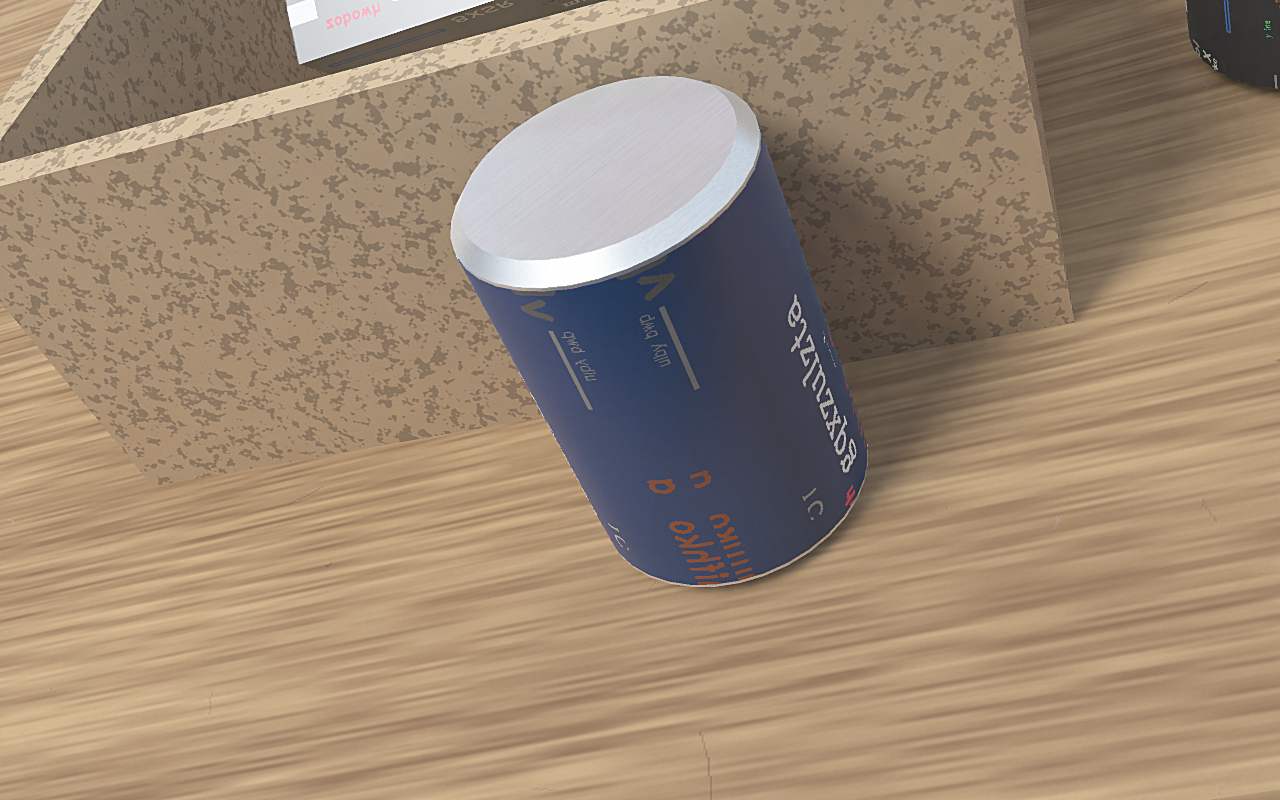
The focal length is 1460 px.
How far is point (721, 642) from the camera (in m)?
0.360
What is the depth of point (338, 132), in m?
0.379
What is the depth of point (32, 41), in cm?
84.4
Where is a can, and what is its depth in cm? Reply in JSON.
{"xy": [667, 326], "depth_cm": 31.1}
